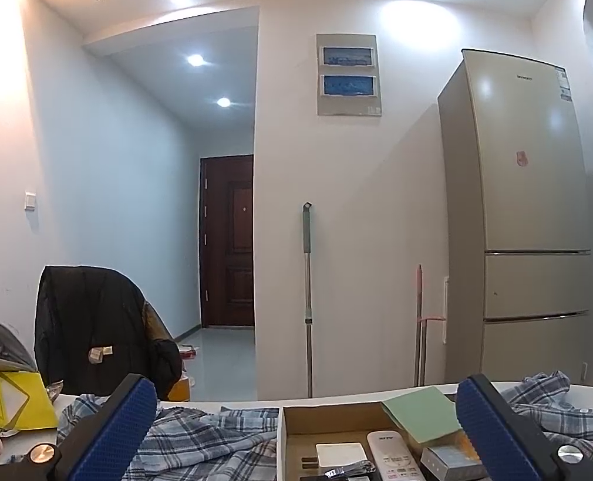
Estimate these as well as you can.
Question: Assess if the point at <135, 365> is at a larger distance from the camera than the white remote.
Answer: yep

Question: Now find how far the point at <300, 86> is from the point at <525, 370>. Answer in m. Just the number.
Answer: 1.69

